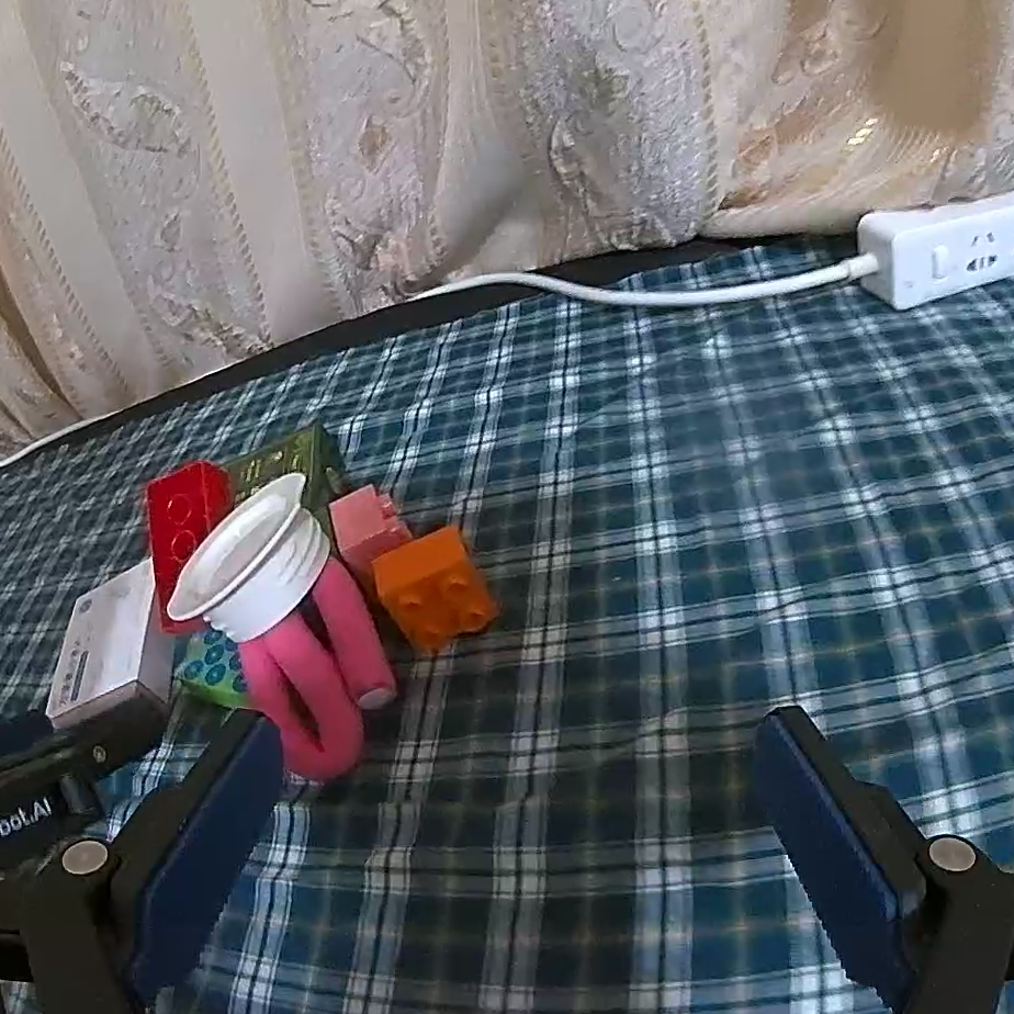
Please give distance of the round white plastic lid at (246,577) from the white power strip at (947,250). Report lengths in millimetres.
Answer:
I'd say 347 millimetres.
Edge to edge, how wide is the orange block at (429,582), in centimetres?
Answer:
It measures about 3.2 centimetres.
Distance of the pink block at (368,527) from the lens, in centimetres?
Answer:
That's 24.2 centimetres.
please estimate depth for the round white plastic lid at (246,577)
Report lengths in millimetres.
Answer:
The round white plastic lid at (246,577) sits about 190 millimetres away.
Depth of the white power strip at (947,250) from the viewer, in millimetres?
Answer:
273 millimetres.
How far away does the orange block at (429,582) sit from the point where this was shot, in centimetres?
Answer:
Around 21.5 centimetres.
